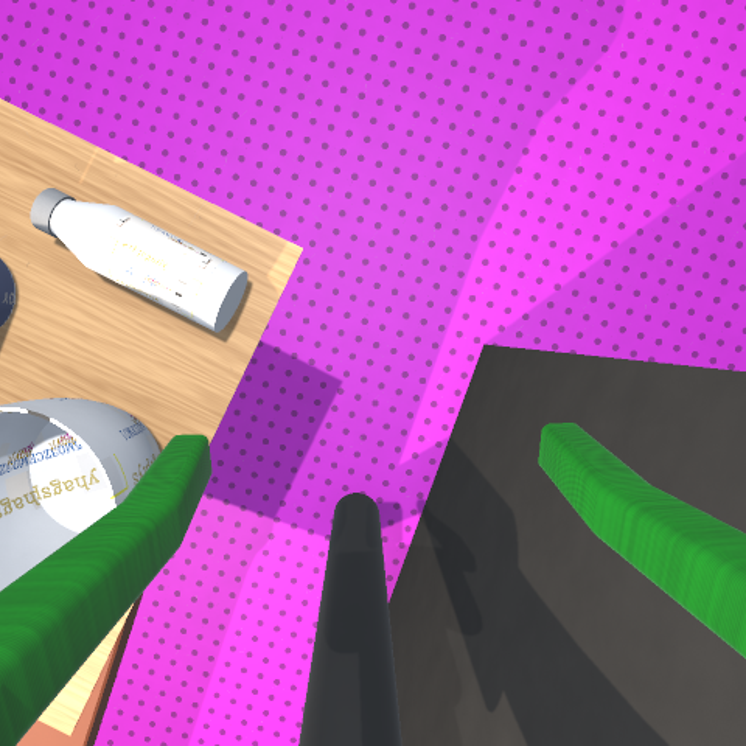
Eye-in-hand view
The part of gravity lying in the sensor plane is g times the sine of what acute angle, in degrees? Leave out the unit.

5

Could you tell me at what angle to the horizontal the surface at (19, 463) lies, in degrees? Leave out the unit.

75

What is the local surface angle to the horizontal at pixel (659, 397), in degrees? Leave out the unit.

90

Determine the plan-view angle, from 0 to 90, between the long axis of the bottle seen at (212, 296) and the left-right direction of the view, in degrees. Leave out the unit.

27

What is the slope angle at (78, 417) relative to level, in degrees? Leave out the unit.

89

